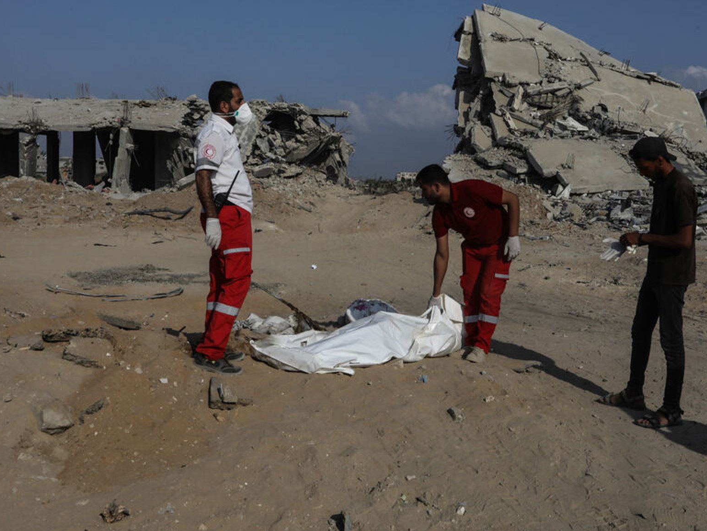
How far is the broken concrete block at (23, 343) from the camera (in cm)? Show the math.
Opposite edges: (6, 342), (43, 342)
True span ≈ 22.9 cm
Apparent span = 43 - 6 = 37 px
Focal length ≈ 720 px
Distance = focal length · true span / apparent span = 720 · 22.9 / 37 = 445.6 cm
